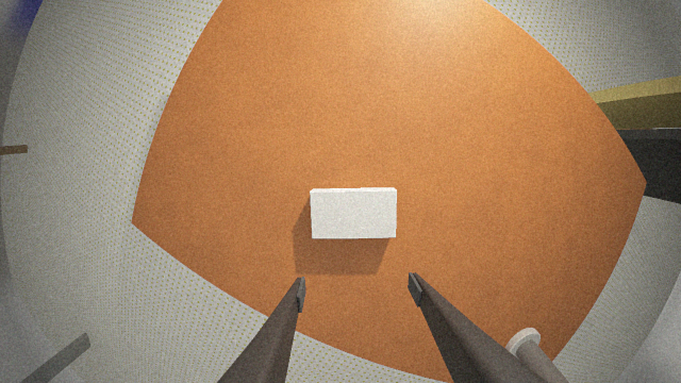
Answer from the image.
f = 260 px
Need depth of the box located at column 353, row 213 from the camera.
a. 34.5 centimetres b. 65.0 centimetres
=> a
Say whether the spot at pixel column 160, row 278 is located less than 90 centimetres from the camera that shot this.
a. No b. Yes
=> a
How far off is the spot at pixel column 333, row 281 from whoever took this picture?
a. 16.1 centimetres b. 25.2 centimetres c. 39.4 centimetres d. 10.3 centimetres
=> c
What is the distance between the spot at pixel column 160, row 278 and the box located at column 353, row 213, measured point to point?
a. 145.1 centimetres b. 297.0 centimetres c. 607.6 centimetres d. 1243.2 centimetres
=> a
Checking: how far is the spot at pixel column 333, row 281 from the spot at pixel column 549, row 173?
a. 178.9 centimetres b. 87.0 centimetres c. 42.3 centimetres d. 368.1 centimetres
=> c
